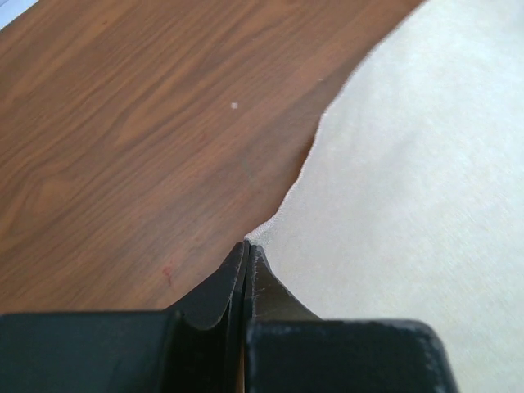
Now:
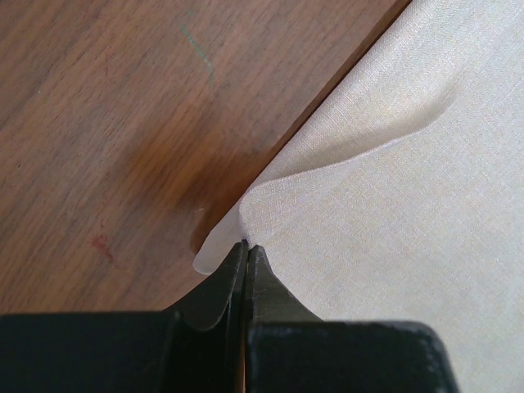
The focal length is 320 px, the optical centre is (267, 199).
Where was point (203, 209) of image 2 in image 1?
hidden
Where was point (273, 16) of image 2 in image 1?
[291, 158]
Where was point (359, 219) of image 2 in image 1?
[339, 294]
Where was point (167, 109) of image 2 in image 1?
[223, 200]
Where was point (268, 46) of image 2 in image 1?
[287, 173]
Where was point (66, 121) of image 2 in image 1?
[170, 199]
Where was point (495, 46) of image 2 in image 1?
[444, 189]
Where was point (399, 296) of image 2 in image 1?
hidden
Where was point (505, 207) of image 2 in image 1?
[468, 311]
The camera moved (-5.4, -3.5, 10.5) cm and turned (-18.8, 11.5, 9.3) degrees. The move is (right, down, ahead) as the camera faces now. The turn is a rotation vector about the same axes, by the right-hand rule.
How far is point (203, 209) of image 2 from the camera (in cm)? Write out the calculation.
In image 1: hidden, so can't triangulate
Depth ≈ 19.7 cm
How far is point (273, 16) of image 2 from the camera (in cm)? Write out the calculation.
In image 1: (291, 158)
Lens distortion: small
With the camera's turn undone = (291, 158) rotated by (18.8, -11.5, -9.3) degrees = (208, 43)
Shift in x = 208 − 273 = -65 px
Pixels from centre = 208 − 267 = -59 px
Depth = (focal length × move right − pixels from centre × move ahead) ÷ shift = (320 × (-5.4) − (-59) × 10.5) ÷ (-65) = (-1728 − (-619.5)) ÷ (-65) = -1108.5 ÷ (-65) = 17.1 cm
